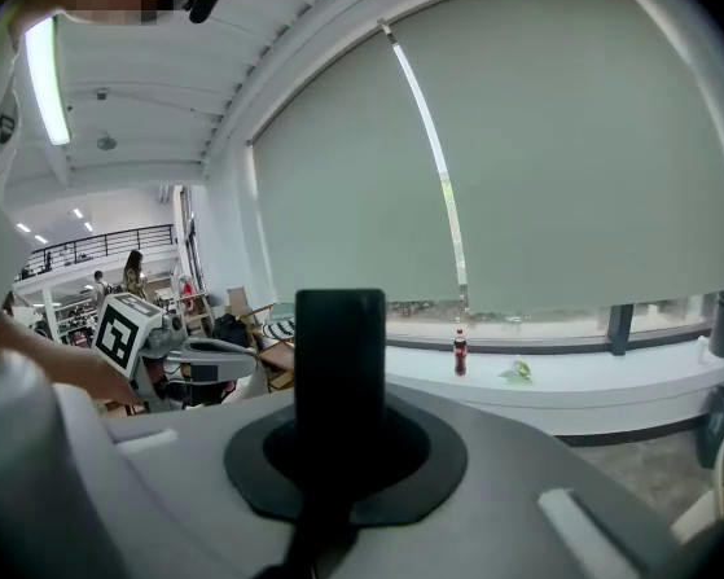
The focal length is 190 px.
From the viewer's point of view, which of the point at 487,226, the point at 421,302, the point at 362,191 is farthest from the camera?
the point at 421,302

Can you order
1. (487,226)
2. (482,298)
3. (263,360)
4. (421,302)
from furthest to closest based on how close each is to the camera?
(263,360) > (421,302) > (482,298) > (487,226)

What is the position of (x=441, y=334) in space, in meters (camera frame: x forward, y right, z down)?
(1.196, 0.508, 0.292)

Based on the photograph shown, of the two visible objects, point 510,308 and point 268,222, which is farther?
point 268,222

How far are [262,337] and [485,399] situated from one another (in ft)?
6.371

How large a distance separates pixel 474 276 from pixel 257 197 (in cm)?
201.3

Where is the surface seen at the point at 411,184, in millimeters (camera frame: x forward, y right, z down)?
(920, 255, -540)

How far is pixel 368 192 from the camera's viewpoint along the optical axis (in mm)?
1060

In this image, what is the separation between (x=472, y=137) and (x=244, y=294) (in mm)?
2362

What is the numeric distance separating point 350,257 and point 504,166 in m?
0.972

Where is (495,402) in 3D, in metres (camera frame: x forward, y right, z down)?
(0.726, 0.610, 0.515)

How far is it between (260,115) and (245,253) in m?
1.312

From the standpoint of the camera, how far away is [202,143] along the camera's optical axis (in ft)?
5.255

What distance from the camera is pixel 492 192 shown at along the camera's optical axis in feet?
2.365

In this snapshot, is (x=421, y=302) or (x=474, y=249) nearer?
(x=474, y=249)

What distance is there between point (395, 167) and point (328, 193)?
0.496 metres

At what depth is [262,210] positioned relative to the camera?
171.3 cm

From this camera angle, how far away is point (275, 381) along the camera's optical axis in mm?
1480

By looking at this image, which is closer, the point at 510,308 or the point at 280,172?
the point at 510,308

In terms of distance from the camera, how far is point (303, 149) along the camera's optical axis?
1.243m

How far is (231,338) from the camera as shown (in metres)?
1.661

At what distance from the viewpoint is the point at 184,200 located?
15.186 ft

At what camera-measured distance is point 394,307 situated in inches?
53.42
